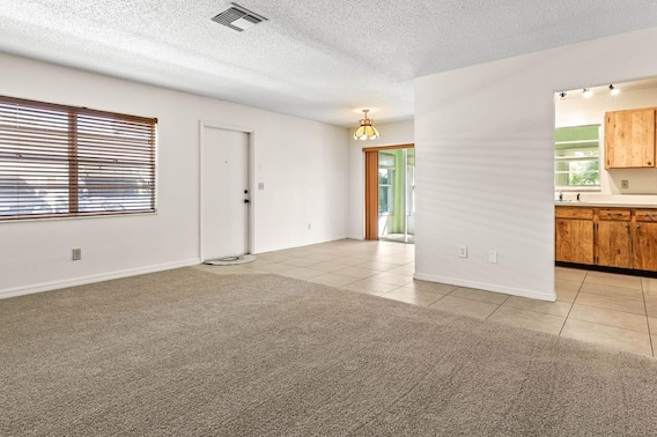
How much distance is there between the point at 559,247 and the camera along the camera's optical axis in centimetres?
552

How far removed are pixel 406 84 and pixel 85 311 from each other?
4.37 meters

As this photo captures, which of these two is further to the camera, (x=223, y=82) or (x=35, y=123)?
(x=223, y=82)

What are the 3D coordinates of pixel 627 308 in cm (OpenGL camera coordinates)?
(268, -81, -360)

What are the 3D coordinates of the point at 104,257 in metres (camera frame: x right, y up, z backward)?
(-2.67, -0.46, -4.53)

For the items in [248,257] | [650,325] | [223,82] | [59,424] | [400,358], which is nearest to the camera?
[59,424]

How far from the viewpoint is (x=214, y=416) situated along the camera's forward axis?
1.79 m

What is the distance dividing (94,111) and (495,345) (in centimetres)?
475

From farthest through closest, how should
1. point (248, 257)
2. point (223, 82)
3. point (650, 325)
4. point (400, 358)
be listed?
1. point (248, 257)
2. point (223, 82)
3. point (650, 325)
4. point (400, 358)

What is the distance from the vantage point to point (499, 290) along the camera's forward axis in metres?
4.11

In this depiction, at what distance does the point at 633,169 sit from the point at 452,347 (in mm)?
4655

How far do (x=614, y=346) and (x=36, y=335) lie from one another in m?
4.09

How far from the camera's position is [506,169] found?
4.00m

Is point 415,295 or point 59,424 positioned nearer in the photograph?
point 59,424

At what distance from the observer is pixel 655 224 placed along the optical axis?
4825mm

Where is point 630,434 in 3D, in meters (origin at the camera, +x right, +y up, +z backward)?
(1.29, -0.92, -1.72)

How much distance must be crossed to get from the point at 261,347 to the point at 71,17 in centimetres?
294

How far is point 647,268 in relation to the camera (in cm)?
484

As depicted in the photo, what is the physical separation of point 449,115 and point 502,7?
4.94 ft

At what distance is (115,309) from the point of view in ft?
11.3

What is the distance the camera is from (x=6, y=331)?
286cm

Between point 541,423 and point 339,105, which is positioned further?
point 339,105

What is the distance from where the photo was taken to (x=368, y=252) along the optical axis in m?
6.68
